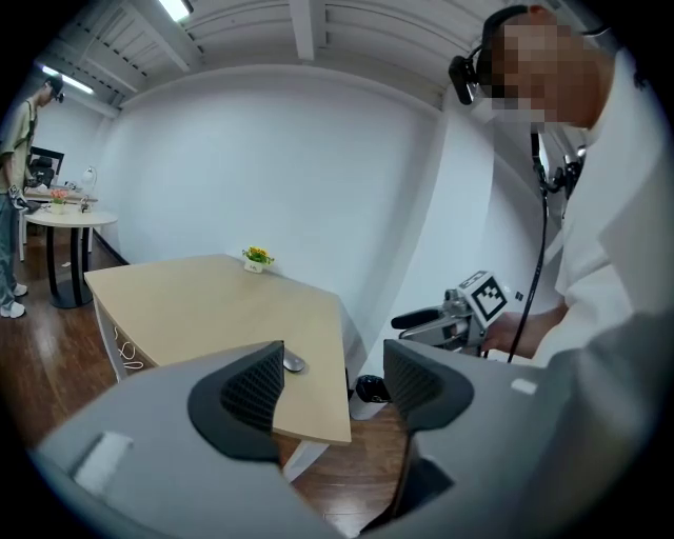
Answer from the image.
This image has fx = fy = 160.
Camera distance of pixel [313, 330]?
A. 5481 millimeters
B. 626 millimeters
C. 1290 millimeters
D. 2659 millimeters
B
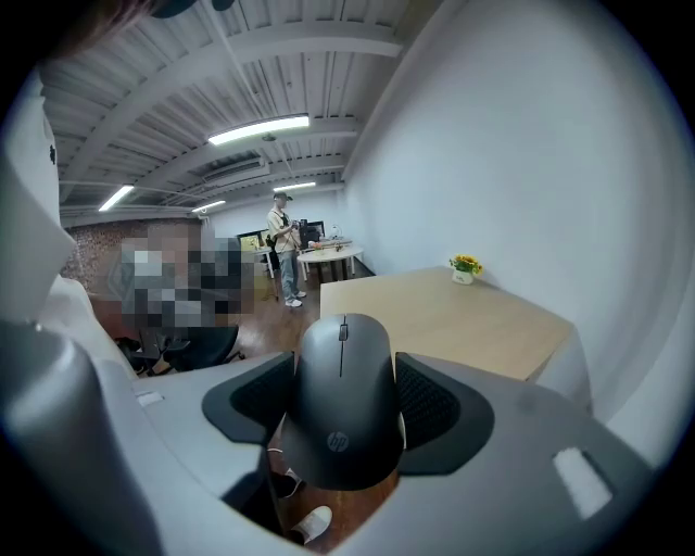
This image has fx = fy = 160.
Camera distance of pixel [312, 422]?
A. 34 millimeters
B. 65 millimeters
B
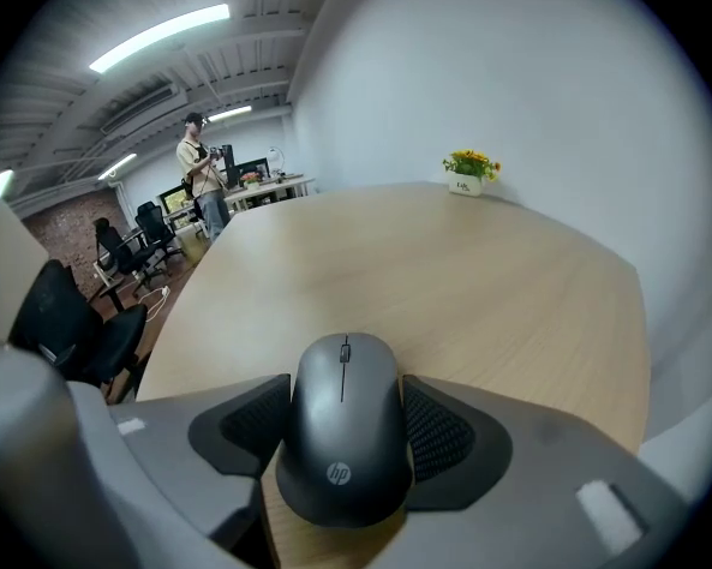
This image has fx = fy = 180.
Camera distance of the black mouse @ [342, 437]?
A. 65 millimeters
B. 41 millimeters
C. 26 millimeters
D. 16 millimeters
A
